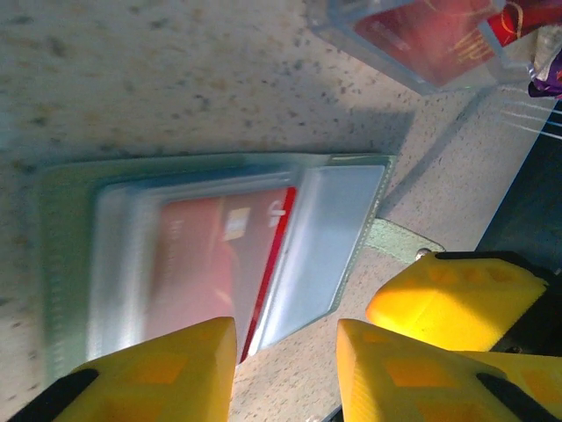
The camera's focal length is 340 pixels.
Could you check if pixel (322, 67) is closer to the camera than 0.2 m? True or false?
True

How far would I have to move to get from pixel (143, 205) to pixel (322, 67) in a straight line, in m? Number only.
0.078

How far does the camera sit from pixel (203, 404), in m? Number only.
0.061

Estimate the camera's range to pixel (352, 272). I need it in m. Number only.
0.228

